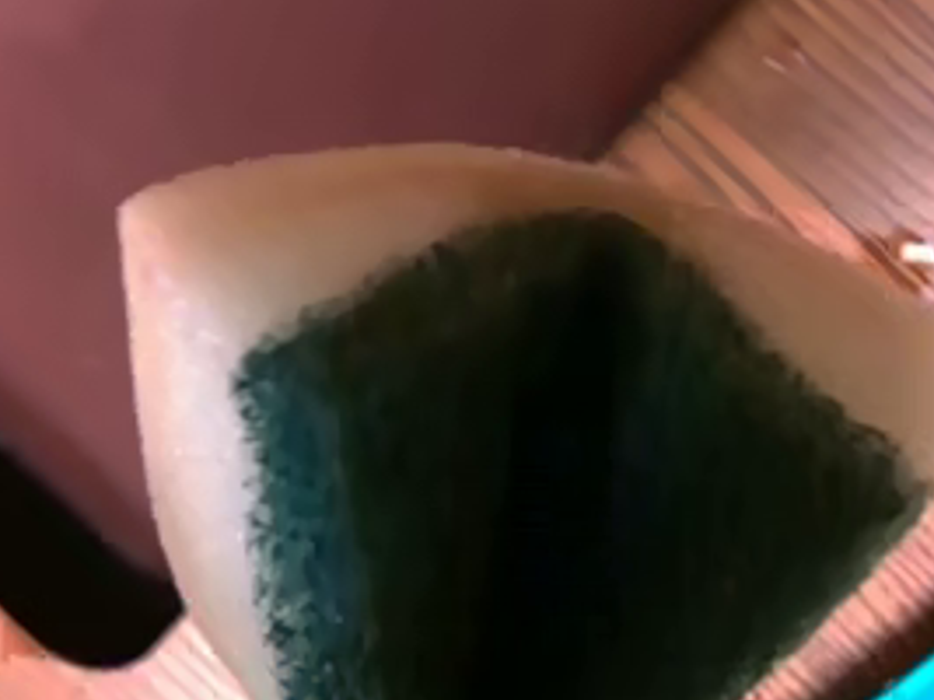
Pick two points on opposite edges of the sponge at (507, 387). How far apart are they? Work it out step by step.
Real size: about 4.9 cm
Edges: (337, 154), (736, 699)
Size in pixels = sqrt((736 - 337)^2 + (699 - 154)^2) = 675 px
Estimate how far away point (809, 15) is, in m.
0.227
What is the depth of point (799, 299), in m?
0.079
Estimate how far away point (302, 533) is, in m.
0.069
